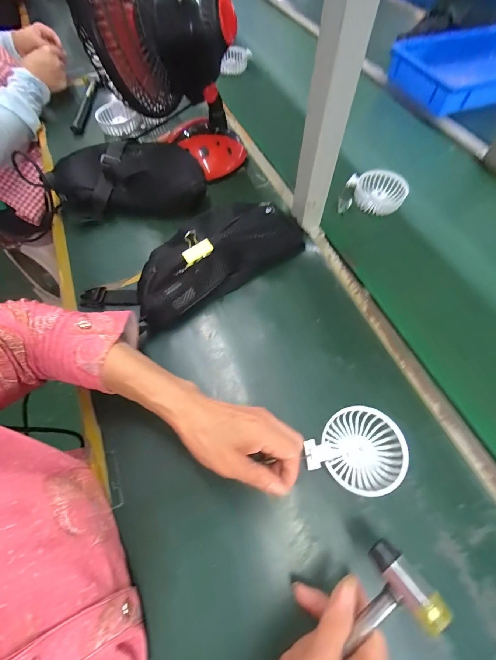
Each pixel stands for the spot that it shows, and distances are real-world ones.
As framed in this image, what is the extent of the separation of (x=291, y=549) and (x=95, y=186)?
0.608 metres

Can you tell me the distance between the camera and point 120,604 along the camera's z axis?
0.822 ft

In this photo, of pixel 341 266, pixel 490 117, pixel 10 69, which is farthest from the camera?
pixel 490 117

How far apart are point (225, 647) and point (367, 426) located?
255mm

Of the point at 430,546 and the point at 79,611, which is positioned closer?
the point at 79,611

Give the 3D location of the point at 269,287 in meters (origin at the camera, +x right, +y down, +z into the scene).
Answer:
(0.034, -0.067, 0.453)

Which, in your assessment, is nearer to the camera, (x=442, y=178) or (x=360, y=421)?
(x=360, y=421)

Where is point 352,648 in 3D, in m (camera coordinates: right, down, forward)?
(0.082, 0.252, 0.230)

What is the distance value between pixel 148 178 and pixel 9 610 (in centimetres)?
53.7

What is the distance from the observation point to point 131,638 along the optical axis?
0.812 ft

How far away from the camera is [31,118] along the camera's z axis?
25.82 inches

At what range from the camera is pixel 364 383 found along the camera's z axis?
385mm

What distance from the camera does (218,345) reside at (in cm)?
41.7

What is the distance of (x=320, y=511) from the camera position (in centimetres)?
32.7

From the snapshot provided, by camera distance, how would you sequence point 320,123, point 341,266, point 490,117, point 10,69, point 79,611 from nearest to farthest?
point 79,611
point 320,123
point 341,266
point 10,69
point 490,117

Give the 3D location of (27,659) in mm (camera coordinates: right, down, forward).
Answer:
(-136, 203, 179)

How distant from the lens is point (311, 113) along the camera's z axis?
0.355 metres

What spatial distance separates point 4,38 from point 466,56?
3.847ft

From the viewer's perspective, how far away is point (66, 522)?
0.250 meters

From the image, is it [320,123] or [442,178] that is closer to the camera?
[320,123]

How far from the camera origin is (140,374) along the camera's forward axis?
30.3 cm

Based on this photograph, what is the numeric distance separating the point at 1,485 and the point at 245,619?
25.4 centimetres

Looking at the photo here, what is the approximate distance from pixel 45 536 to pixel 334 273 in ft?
1.502
